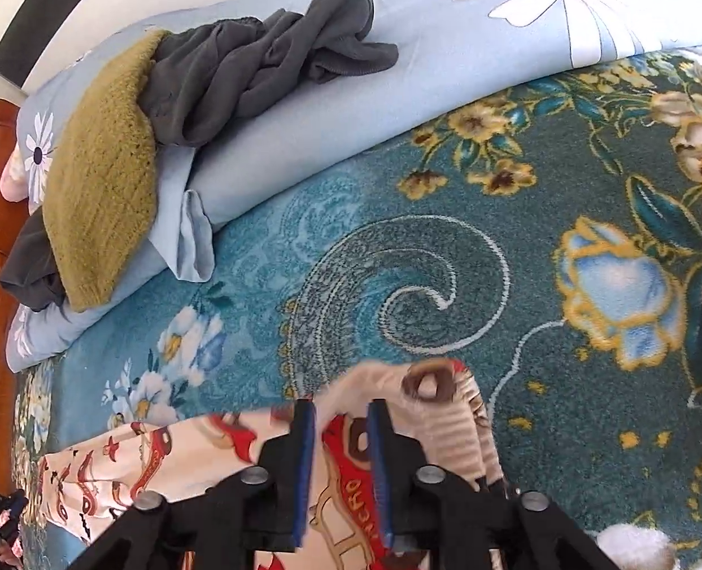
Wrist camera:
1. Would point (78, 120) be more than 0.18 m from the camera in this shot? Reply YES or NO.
YES
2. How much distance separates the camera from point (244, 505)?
That's 0.065 m.
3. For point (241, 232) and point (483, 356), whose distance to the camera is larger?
Point (241, 232) sits farther back.
